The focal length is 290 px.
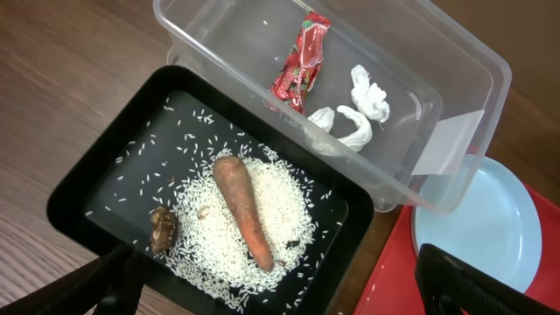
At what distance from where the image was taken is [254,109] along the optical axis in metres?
0.30

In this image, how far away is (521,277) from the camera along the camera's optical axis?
35.1cm

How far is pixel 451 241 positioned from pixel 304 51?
0.977 feet

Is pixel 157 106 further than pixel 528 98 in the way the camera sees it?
No

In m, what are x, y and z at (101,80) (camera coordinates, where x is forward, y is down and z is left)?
(0.313, -0.086, 0.198)

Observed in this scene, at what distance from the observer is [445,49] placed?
12.29 inches

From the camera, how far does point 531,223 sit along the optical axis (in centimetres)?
36.6

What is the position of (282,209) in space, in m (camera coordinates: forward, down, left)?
(0.320, 0.057, -0.002)

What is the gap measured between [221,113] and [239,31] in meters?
0.11

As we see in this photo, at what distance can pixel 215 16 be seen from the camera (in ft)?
1.13

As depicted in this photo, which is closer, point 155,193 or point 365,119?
point 155,193

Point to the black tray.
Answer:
(97, 176)

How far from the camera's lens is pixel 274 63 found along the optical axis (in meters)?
0.35

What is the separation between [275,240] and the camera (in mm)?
312

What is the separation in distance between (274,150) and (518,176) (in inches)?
13.81

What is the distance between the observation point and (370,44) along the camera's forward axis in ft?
1.22

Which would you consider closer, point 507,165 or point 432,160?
point 432,160
